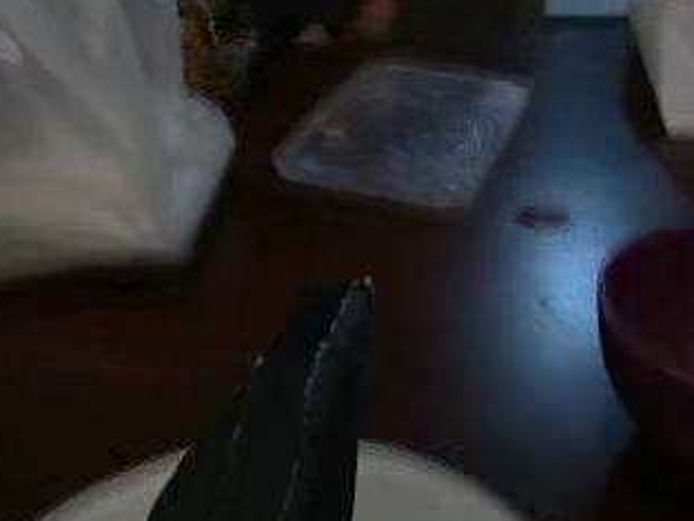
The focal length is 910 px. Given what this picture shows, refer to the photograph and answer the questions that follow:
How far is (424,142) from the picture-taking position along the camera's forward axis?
0.52 metres

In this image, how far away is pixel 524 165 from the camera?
1.614ft

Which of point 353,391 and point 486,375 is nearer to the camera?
point 353,391

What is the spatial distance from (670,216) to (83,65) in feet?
0.94

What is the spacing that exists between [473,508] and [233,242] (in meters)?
0.23

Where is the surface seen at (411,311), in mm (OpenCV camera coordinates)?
(29, 22, 391)

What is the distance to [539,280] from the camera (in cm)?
40.4

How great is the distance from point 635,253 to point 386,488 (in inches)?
5.00

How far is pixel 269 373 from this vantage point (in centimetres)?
8.8

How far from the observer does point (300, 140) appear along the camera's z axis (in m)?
0.52

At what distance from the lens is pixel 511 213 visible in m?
0.45

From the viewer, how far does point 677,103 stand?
1.682ft

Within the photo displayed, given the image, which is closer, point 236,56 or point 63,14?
point 63,14

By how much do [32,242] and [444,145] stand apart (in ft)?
0.74

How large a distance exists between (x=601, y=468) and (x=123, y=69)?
0.26 meters

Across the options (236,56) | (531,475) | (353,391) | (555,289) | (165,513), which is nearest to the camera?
(165,513)

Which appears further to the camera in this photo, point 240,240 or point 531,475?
point 240,240

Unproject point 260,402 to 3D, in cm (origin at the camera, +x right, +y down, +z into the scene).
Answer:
(-0.7, 1.3, 8.4)

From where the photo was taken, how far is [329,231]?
44.6 cm

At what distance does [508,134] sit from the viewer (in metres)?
0.52

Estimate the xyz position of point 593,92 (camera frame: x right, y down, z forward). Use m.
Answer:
(0.161, -0.110, 0.567)

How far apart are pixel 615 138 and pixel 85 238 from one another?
30.0 cm

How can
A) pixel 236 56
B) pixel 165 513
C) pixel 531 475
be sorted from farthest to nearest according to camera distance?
pixel 236 56, pixel 531 475, pixel 165 513
